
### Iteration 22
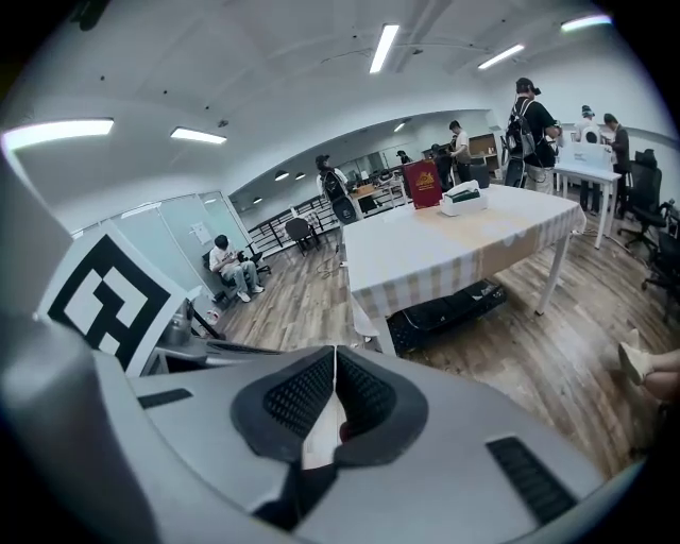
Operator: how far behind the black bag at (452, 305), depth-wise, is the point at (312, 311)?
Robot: Around 0.82 m
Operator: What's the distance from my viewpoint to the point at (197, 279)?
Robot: Around 2.35 m

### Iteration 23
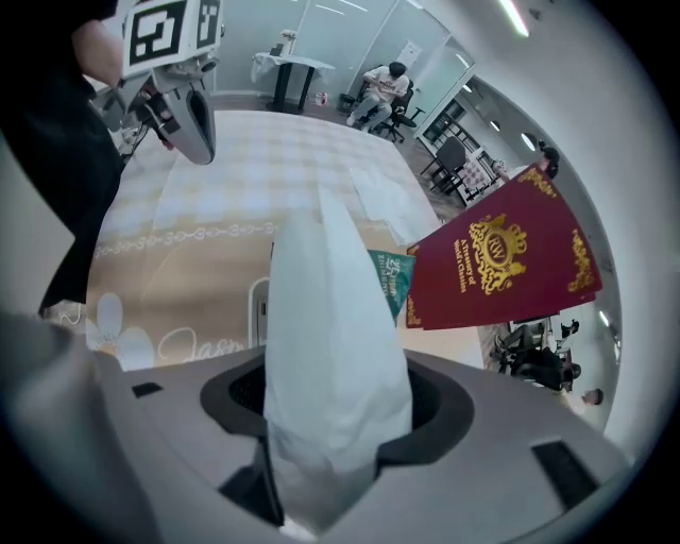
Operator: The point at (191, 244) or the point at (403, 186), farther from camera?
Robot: The point at (403, 186)
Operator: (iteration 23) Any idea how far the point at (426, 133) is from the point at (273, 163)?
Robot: Around 4.80 m
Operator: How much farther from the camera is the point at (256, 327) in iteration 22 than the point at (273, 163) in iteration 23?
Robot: 1.56 m
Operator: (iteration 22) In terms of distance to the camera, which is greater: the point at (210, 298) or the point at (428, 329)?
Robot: The point at (210, 298)
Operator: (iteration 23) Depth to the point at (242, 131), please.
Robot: Around 0.27 m
